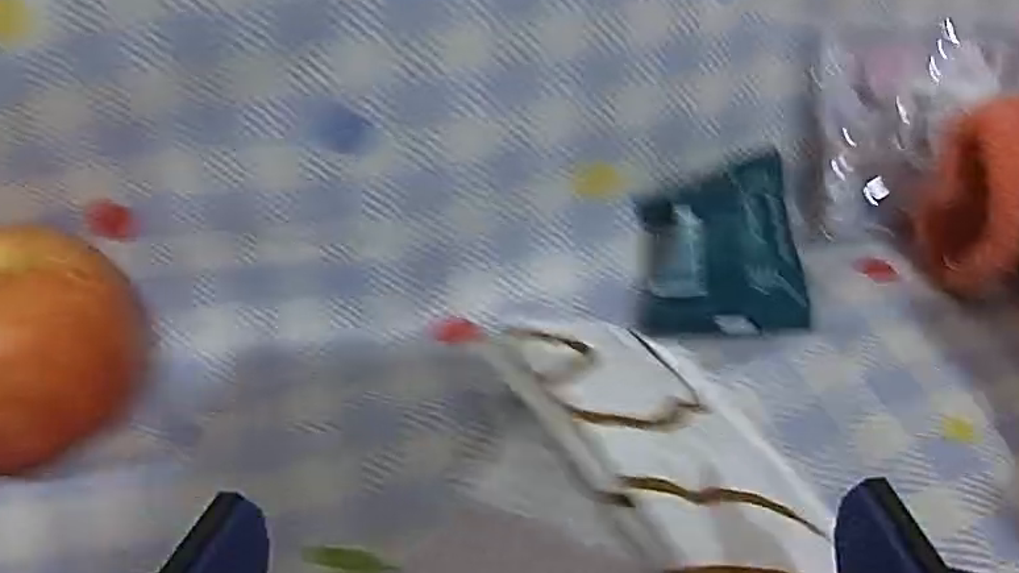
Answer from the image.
(1) Is the small dark green wrapper too wide to fit between gripper fingers that open to 8.7 centimetres?
Solution: no
(2) Which 3D move takes the small dark green wrapper at (724, 252) to the apple at (13, 344), stated as camera left/right, up/down and forward/back distances?
Solution: left 20.1 centimetres, down 2.7 centimetres, back 8.1 centimetres
